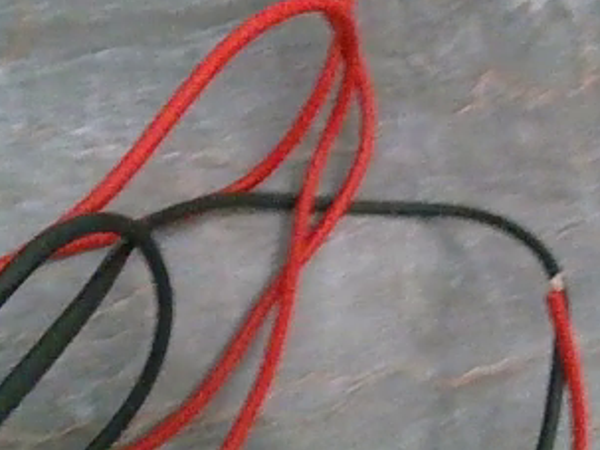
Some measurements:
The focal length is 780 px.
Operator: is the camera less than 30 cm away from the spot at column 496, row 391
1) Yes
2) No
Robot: 1)
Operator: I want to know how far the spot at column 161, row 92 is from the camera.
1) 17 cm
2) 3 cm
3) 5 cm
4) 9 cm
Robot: 1)
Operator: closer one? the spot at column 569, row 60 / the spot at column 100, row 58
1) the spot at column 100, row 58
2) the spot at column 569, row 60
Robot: 1)
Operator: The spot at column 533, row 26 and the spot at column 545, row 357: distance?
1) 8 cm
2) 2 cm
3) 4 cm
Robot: 1)
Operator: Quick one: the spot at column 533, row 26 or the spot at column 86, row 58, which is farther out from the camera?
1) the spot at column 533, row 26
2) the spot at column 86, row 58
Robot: 1)
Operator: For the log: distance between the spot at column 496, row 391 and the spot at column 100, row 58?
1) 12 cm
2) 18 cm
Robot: 1)
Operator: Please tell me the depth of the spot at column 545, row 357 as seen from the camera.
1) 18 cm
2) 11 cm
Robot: 1)
